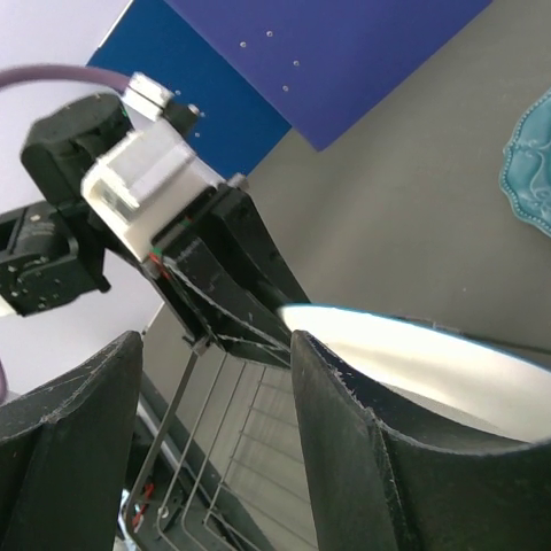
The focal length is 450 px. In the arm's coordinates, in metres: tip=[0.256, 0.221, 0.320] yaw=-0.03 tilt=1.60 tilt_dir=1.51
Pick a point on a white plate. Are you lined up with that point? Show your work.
White plate: at (471, 383)
Spot straight below the gripper: (519, 518)
Error right in the picture ≈ 0.046 m, ignoring height (the point only appears left of the landing spot because of the viewpoint)
Error up in the picture ≈ 0.011 m
Picture right, in the arm's axes = (cos(yaw), sin(yaw)) = (cos(-0.03), sin(-0.03)) = (1.000, -0.030)
Picture up, in the arm's axes = (-sin(yaw), cos(yaw)) = (0.030, 1.000)
Move = error right * picture right + error up * picture up = 0.046 * (1.000, -0.030) + 0.011 * (0.030, 1.000) = (0.046, 0.010) m
Goal = tip + move = (0.256, 0.221) + (0.046, 0.010) = (0.302, 0.231) m
Distance to move = sqrt(0.046^2 + 0.010^2) = 0.047 m
Lined up (within 0.02 m)? 0.047 >= 0.02, so no
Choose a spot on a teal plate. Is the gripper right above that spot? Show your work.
Teal plate: at (546, 175)
Spot straight below the gripper: (519, 518)
Error right in the picture ≈ 0.139 m
Error up in the picture ≈ 0.251 m
Picture right, in the arm's axes = (cos(yaw), sin(yaw)) = (cos(-0.03), sin(-0.03)) = (1.000, -0.030)
Picture up, in the arm's axes = (-sin(yaw), cos(yaw)) = (0.030, 1.000)
Move = error right * picture right + error up * picture up = 0.139 * (1.000, -0.030) + 0.251 * (0.030, 1.000) = (0.147, 0.247) m
Goal = tip + move = (0.256, 0.221) + (0.147, 0.247) = (0.403, 0.468) m
Distance to move = sqrt(0.147^2 + 0.247^2) = 0.287 m
Lined up (within 0.02 m)? 0.287 >= 0.02, so no
